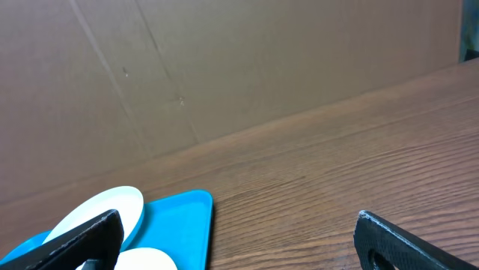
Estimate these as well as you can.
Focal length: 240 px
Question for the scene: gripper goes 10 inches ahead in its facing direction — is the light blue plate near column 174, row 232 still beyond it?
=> No.
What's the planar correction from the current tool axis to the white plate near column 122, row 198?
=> It's 0.22 metres left and 0.23 metres down in the gripper's frame.
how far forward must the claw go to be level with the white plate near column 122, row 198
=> Something like 0.30 metres.
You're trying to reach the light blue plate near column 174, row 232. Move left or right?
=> Should be left.
